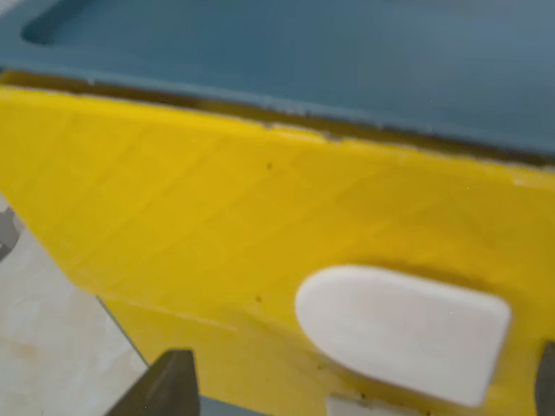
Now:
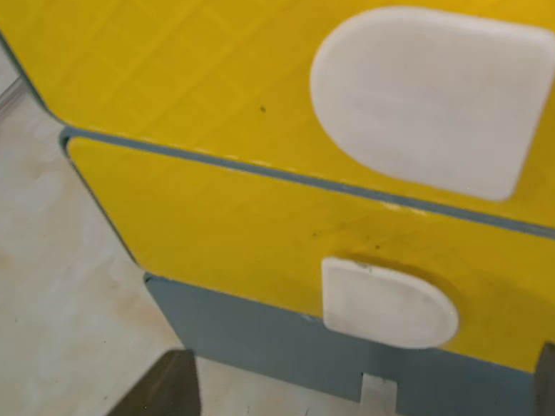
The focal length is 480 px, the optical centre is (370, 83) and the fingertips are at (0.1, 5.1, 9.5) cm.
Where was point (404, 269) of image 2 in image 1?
[402, 407]
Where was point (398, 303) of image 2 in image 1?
out of view
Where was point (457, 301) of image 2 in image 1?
out of view
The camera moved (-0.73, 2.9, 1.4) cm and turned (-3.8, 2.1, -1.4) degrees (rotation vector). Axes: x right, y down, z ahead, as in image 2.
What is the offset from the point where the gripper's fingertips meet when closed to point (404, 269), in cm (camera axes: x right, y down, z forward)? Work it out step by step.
In image 1: (402, 407)
Lens distortion: small, but non-square pixels can throw off triangulation
Estimated depth: about 12.9 cm
Right of the camera: about 0.9 cm
Down from the camera: about 4.7 cm
From the fingertips = (right, down, depth) - fingertips = (0.9, 4.7, 12.9) - (0.1, 5.1, 9.5) = (0.8, -0.4, 3.4) cm
Between the fingers? no
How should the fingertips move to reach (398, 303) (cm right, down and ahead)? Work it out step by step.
In image 1: out of view, so can't triangulate
Estimated depth: about 12.8 cm
Right of the camera: about 0.7 cm
Down from the camera: about 5.5 cm
From the fingertips = (right, down, depth) - fingertips = (0.7, 5.5, 12.8) - (0.1, 5.1, 9.5) = (0.6, 0.4, 3.3) cm
Between the fingers? no
